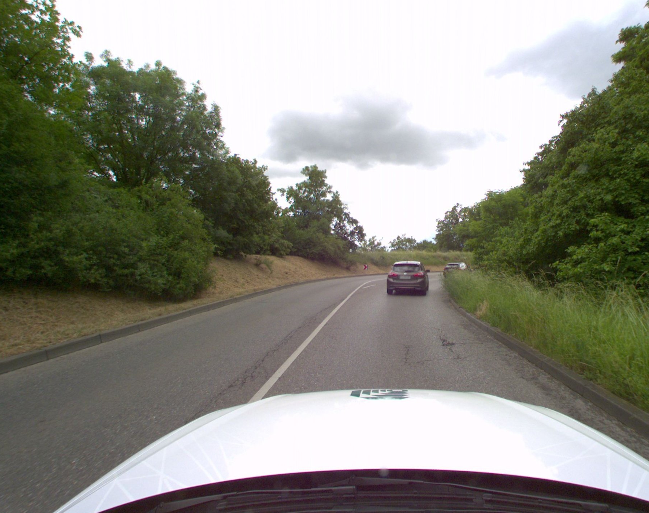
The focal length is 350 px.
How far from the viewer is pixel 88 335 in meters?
6.87

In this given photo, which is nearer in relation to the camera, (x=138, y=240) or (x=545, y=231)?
(x=545, y=231)

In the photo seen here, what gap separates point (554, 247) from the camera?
9942mm

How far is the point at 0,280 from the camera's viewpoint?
875 centimetres

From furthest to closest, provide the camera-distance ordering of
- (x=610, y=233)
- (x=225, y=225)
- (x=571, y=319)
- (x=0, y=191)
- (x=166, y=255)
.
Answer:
(x=225, y=225)
(x=166, y=255)
(x=0, y=191)
(x=610, y=233)
(x=571, y=319)

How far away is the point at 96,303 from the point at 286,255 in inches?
886

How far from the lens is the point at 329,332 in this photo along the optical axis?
736 cm

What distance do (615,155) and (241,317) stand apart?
9.83 metres

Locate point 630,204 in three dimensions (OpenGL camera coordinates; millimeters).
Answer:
(6937, 1168, -7008)

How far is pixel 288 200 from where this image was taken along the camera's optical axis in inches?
1589

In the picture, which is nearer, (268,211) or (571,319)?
(571,319)

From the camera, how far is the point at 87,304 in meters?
9.58

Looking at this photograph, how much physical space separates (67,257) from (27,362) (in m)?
4.31

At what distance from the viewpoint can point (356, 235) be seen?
4547 cm

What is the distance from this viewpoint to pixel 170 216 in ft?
41.8

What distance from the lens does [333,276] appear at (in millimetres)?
29915

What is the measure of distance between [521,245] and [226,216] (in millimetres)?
18160

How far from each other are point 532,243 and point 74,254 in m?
11.9

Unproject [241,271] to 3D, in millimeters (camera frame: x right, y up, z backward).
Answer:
(-4453, -816, -20604)

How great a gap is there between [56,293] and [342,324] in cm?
695

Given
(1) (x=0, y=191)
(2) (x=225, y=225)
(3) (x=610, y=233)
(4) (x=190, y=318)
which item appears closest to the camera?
(3) (x=610, y=233)

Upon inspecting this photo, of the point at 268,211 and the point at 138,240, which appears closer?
the point at 138,240

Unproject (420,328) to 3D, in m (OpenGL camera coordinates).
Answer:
(2.17, -1.59, -7.59)
